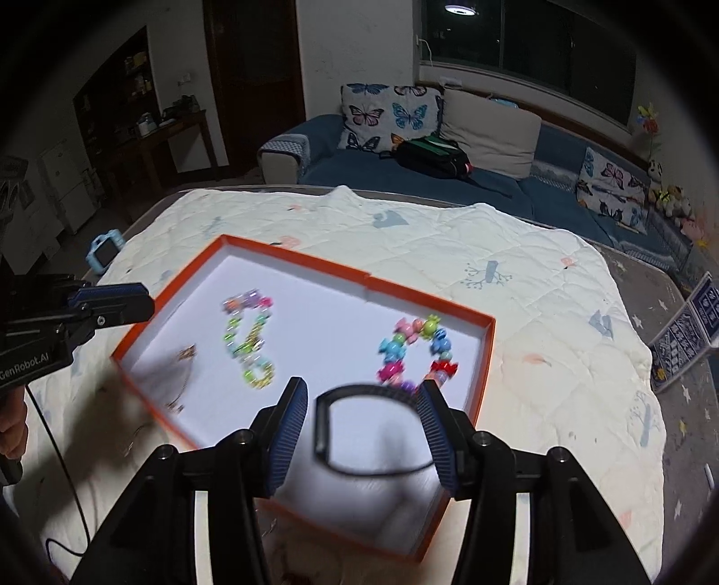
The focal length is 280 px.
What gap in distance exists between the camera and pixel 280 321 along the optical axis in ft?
0.79

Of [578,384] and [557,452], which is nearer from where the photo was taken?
[557,452]

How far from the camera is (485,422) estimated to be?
17.8cm

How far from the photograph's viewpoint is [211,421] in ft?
0.59

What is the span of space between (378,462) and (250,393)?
10.9cm

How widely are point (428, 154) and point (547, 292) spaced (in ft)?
3.95

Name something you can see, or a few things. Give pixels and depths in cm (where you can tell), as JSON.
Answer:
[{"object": "black band", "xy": [373, 428]}, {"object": "blue patterned box", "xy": [688, 333]}, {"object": "bright candy-bead bracelet", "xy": [416, 349]}, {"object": "thin chain", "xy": [188, 351]}, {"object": "pastel bead bracelet", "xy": [250, 344]}, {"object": "orange-rimmed white tray", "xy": [369, 281], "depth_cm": 24.0}]

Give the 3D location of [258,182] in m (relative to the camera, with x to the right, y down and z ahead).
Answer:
(-0.875, -1.103, 2.061)

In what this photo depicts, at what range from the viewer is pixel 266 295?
25.9cm

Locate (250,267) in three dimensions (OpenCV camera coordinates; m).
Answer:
(-0.122, -0.048, 0.286)

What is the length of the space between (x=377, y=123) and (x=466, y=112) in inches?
21.11

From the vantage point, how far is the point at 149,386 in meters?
0.19

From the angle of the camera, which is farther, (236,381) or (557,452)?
(236,381)

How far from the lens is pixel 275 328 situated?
0.775 ft

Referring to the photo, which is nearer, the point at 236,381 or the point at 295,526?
the point at 295,526

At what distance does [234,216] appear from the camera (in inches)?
14.65

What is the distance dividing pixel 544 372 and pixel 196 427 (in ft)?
0.96

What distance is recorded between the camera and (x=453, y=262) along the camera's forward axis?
285mm
